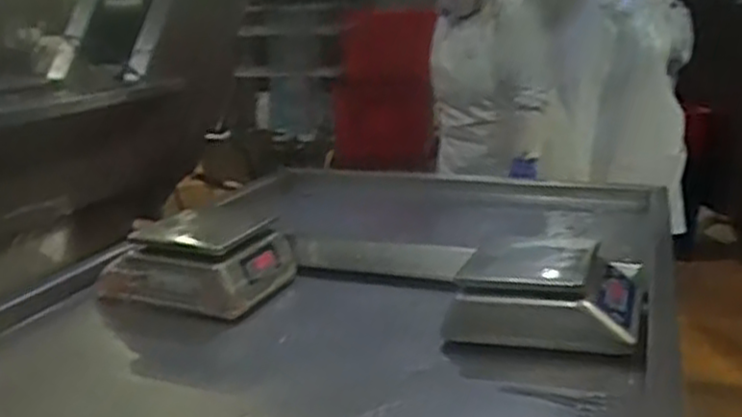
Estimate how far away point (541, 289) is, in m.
1.176
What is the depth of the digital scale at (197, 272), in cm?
139.8
